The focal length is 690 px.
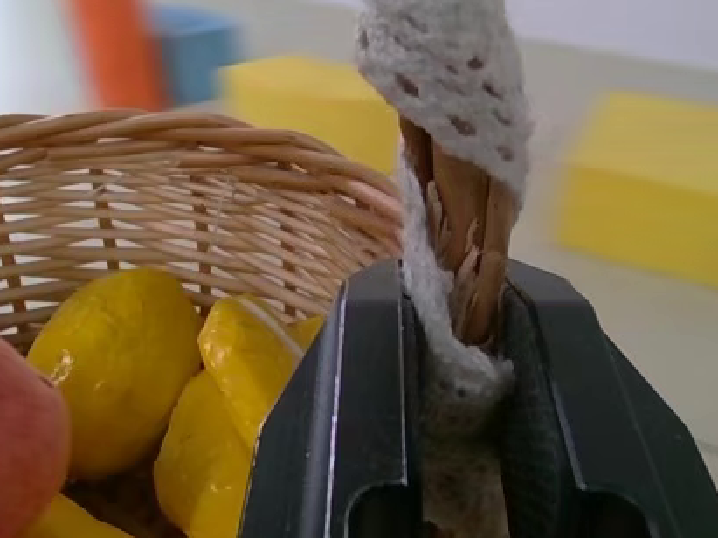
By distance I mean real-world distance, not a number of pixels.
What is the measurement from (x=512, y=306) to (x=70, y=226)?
19.2cm

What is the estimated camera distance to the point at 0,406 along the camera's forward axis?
14.8 centimetres

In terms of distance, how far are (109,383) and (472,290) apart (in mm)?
157

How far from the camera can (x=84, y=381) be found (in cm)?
20.1

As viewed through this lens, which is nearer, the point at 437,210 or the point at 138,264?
the point at 437,210

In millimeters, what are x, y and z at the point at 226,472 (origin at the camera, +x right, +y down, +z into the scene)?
(-35, 54, 188)

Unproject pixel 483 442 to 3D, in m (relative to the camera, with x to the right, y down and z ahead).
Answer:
(0.014, 0.019, 0.076)

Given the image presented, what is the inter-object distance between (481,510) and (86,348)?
0.498 feet

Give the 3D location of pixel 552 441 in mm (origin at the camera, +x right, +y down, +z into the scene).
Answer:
(17, 15, 61)

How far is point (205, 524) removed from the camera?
0.610 ft

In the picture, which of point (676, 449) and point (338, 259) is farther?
point (338, 259)

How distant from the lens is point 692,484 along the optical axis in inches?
2.36

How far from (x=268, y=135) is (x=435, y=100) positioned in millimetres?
153

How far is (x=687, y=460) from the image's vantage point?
0.061m

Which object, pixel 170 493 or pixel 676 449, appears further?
pixel 170 493

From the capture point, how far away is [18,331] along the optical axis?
24.2 cm

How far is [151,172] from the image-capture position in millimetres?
227

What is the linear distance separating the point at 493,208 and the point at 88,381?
0.539 ft

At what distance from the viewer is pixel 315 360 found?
6.7cm

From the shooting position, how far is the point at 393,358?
0.065m

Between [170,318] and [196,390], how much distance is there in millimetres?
24
